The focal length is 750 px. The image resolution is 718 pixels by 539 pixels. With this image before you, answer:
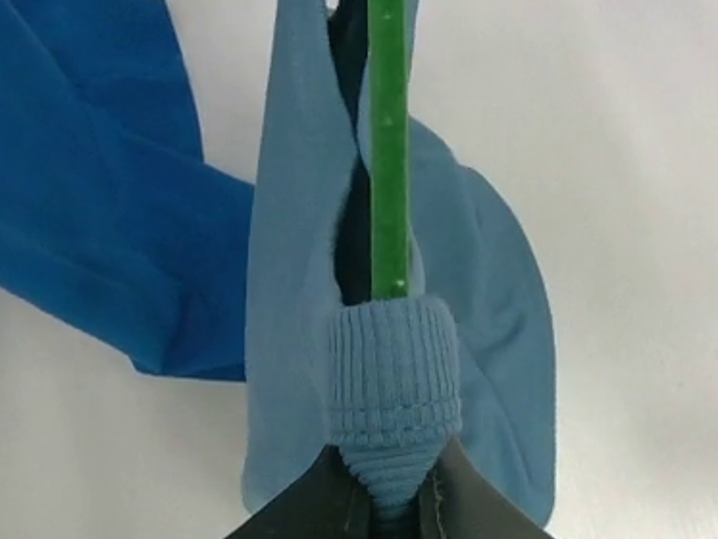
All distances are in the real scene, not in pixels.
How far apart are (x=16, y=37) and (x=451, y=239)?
28.2 cm

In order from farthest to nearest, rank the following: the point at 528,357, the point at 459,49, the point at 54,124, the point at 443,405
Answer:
the point at 459,49 > the point at 528,357 > the point at 54,124 > the point at 443,405

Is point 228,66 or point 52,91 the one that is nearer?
point 52,91

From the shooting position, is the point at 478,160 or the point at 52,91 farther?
the point at 478,160

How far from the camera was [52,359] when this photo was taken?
52.1 cm

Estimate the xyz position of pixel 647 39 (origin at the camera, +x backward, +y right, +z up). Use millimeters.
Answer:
(-545, 209, 165)

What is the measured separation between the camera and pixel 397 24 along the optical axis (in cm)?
10.7

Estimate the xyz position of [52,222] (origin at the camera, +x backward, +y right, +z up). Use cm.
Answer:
(-40.2, -15.9, 2.4)

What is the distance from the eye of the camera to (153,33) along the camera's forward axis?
576 millimetres

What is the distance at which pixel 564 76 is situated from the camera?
54.3 cm

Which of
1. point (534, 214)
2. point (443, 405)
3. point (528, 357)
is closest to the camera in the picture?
point (443, 405)

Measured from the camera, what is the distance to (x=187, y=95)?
1.850 ft

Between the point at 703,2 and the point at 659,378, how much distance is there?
0.279m

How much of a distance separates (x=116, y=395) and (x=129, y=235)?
10.8cm

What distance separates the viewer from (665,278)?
19.54 inches

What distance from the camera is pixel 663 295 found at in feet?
1.618

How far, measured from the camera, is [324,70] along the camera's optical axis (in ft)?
0.455

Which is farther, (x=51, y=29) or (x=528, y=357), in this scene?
(x=51, y=29)

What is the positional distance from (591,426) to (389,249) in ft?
1.341

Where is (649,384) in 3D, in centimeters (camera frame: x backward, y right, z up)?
(-47.8, 19.0, -7.5)

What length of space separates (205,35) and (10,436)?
0.318m

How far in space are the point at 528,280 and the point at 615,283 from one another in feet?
0.191

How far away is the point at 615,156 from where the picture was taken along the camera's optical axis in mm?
523
